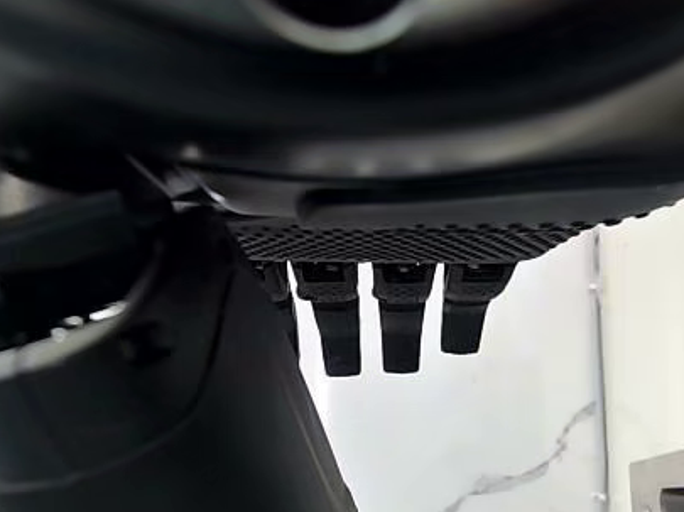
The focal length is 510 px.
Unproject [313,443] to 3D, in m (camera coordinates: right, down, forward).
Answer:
(-0.004, 0.025, 0.067)

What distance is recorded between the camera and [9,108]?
0.171ft

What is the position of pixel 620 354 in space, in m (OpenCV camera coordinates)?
(0.252, 0.088, 0.437)

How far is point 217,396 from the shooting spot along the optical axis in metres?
0.054

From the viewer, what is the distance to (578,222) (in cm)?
6.9

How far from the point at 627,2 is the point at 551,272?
0.492m

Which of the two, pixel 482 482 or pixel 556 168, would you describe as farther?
pixel 482 482

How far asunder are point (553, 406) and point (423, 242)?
1.398 ft

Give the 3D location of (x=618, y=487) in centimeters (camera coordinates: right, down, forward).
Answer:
(24.2, 20.2, 40.9)

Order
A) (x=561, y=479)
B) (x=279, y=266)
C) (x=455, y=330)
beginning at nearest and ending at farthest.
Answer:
(x=279, y=266), (x=455, y=330), (x=561, y=479)

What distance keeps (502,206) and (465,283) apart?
0.283 ft

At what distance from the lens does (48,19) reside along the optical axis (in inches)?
1.86

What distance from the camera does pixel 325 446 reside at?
7.2cm

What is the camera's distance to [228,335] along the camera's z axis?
0.057 m

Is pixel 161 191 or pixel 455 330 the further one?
pixel 455 330

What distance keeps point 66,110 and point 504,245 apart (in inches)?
2.62

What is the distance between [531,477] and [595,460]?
2.31 inches

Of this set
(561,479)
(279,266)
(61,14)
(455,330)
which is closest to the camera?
(61,14)

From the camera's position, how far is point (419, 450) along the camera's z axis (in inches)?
17.97

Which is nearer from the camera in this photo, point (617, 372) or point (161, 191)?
point (161, 191)

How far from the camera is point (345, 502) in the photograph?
0.075 m

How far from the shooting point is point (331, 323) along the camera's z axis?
0.545ft

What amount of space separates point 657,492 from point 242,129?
30.9cm
